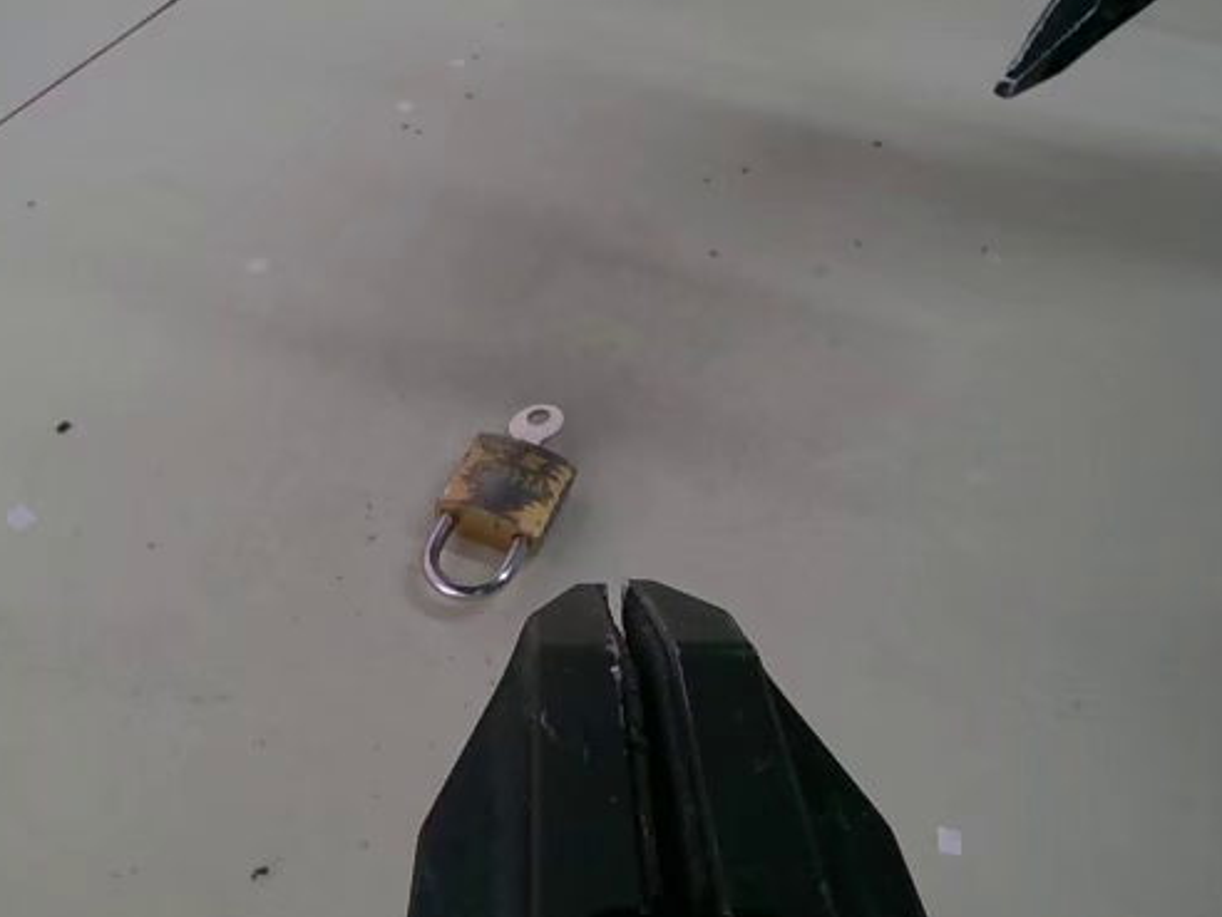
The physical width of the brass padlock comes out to 0.9 inches.
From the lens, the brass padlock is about 7.9 inches away.
